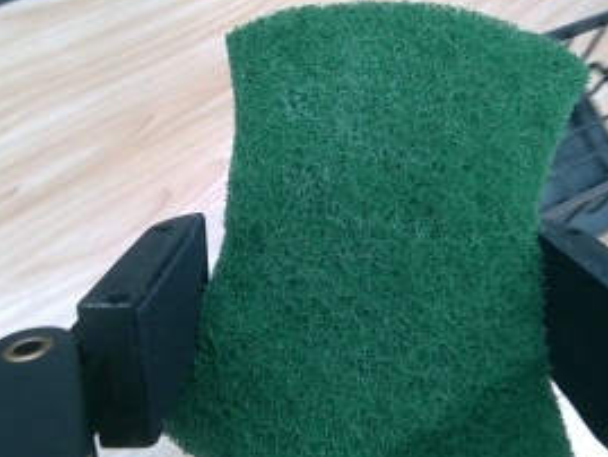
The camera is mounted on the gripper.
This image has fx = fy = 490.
Operator: Estimate the distance that separates point column 258, row 455 and point column 41, row 265. (Unit: centimetres)
Robot: 25.2cm
Operator: Estimate how far from the lens point column 116, row 130 is. (Unit: centimetres)
Robot: 34.0cm
Operator: Estimate the distance between the camera and point column 432, row 378. (Unit: centimetres)
Robot: 8.0cm
Operator: Please tell me the depth of point column 41, row 265 as seen from the camera. (Unit: centimetres)
Robot: 28.8cm
Operator: Estimate depth: point column 405, row 401. (Unit: centimetres)
Robot: 8.0cm
Operator: What depth does the camera see point column 87, row 356 at (centimetres)?
Robot: 6.9cm
Operator: How much distance lies between point column 405, row 401 and point column 87, row 356, point to point (centimetres)?
Robot: 4.9cm
